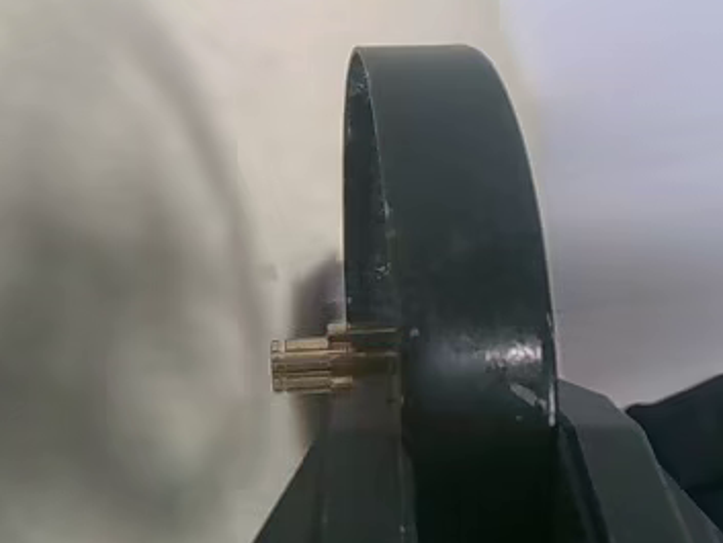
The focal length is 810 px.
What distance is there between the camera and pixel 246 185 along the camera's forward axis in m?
0.203

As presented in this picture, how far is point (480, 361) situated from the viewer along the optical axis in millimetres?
74

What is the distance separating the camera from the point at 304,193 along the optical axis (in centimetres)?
23.8

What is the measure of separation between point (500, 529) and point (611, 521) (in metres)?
0.013

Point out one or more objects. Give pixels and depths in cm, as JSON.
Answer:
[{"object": "rotor", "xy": [449, 287], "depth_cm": 7.6}]

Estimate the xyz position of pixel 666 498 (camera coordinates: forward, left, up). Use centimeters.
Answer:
(6.7, -2.6, -1.9)

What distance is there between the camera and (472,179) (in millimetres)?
83

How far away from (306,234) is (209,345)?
0.236ft

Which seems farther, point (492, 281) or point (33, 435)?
point (33, 435)

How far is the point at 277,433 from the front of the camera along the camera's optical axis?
0.190 metres

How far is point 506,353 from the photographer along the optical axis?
7.4 cm

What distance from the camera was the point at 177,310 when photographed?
0.521 ft

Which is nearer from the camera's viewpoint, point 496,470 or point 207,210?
point 496,470

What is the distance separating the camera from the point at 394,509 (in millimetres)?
65

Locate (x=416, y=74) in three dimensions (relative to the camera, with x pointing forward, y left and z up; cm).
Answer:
(9.4, -0.6, 2.2)

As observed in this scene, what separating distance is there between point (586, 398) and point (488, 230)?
0.065 ft

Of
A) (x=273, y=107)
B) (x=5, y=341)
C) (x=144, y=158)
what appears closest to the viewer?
(x=5, y=341)

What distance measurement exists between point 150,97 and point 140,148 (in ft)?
0.045
